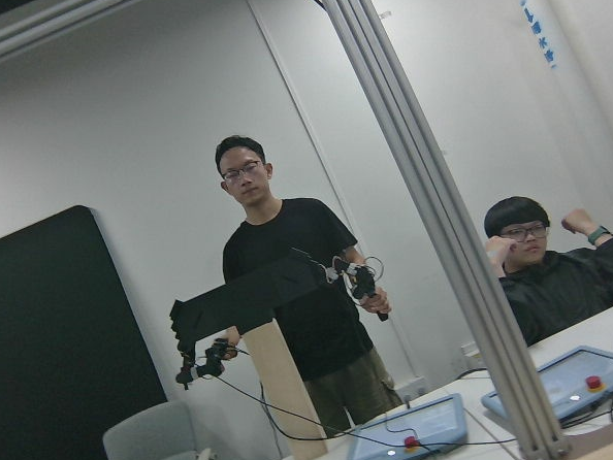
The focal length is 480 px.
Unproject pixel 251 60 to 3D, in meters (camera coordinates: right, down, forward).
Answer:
(-0.312, -0.960, 2.727)

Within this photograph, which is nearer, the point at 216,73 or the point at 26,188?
the point at 26,188

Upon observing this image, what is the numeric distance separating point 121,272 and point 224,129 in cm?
92.7

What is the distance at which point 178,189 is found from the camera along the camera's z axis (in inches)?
96.53

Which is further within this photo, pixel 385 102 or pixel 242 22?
pixel 242 22

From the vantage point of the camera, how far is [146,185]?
2.472 metres

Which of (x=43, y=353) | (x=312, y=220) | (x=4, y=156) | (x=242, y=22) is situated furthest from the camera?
(x=242, y=22)

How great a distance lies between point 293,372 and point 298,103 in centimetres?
195.9

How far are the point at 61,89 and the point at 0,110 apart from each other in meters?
0.319

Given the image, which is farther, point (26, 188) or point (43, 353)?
point (26, 188)

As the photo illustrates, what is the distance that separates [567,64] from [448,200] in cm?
243.4

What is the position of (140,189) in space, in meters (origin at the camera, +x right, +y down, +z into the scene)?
(-0.850, -0.209, 2.466)

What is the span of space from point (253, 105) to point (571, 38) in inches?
69.76

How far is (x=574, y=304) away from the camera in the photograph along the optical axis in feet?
4.349

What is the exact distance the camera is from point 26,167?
248.2 centimetres

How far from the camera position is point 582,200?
8.439 ft

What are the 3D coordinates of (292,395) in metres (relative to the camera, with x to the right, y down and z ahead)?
(-0.031, 0.367, 1.057)

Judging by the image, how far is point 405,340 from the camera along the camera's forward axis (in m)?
2.483

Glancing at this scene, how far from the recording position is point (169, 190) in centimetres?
245.3

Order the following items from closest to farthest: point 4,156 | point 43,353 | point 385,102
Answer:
point 385,102
point 43,353
point 4,156

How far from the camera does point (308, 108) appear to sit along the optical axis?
2.744 metres

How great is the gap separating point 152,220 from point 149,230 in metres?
0.056

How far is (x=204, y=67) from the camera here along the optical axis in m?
2.678
